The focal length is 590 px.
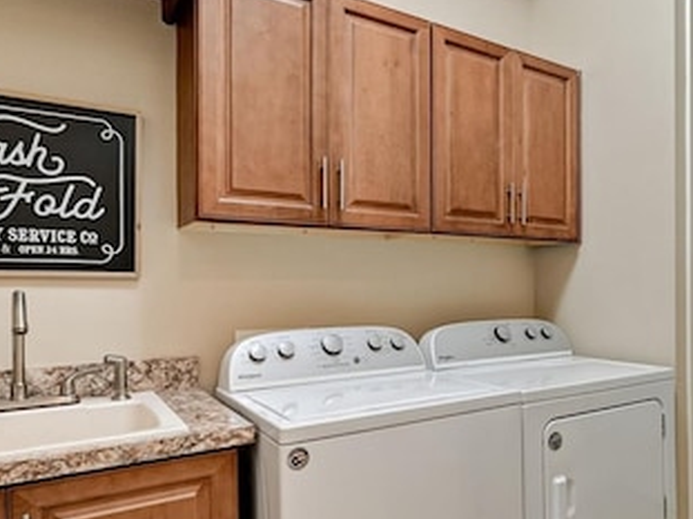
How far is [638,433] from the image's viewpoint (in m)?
1.82

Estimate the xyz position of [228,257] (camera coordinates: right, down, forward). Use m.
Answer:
(-0.38, 0.00, 2.16)

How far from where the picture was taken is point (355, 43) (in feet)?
6.57

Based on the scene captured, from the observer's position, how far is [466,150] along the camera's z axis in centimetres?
218

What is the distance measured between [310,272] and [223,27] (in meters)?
0.86

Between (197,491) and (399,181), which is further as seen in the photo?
(399,181)

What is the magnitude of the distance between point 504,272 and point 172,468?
1.70 m

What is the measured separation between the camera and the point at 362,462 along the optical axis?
1.42m

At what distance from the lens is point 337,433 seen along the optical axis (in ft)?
4.61

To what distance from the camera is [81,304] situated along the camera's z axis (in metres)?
1.97

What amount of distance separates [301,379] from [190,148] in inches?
30.7

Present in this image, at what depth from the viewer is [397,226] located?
80.7 inches

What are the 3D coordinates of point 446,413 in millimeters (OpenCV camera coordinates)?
(270, 404, 1518)

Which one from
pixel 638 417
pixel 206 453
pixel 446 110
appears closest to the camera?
pixel 206 453

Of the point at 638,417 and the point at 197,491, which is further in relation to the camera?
the point at 638,417

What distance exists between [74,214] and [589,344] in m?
1.91

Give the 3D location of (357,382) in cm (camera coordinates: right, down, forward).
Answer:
(5, 40, 194)

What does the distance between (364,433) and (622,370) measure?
1.07 meters

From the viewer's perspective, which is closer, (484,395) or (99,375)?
(484,395)

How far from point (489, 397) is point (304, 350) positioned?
675 mm

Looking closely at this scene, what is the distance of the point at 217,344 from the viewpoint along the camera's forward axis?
2.11 metres

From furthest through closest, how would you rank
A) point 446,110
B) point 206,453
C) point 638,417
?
point 446,110
point 638,417
point 206,453

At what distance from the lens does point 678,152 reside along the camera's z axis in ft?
6.68
